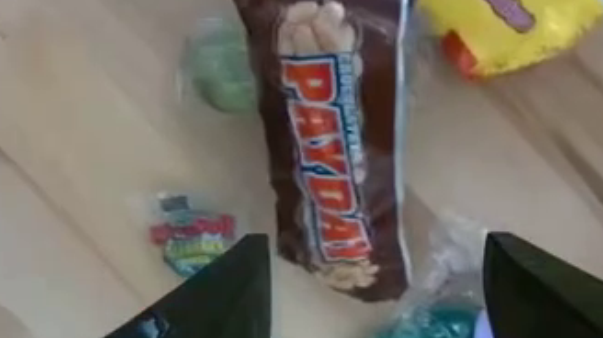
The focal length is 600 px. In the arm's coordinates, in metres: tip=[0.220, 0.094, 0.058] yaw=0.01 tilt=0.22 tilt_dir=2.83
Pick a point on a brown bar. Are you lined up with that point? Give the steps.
Brown bar: pixel (324, 122)
Going straight down, the gripper lands at: (424, 165)
Offset right in the picture ≈ -0.021 m
Offset up in the picture ≈ 0.019 m
Picture right, in the arm's axes = (cos(yaw), sin(yaw)) = (cos(0.01), sin(0.01)) = (1.000, 0.010)
Picture up, in the arm's axes = (-sin(yaw), cos(yaw)) = (-0.010, 1.000)
Move = offset right × picture right + offset up × picture up = -0.021 × (1.000, 0.010) + 0.019 × (-0.010, 1.000) = (-0.021, 0.019) m
Target = tip + move = (0.220, 0.094) + (-0.021, 0.019) = (0.199, 0.113) m
Distance to move = √((-0.021)² + 0.019²) = 0.028 m
Lined up (within 0.02 m)? 0.028 ≥ 0.02, so no
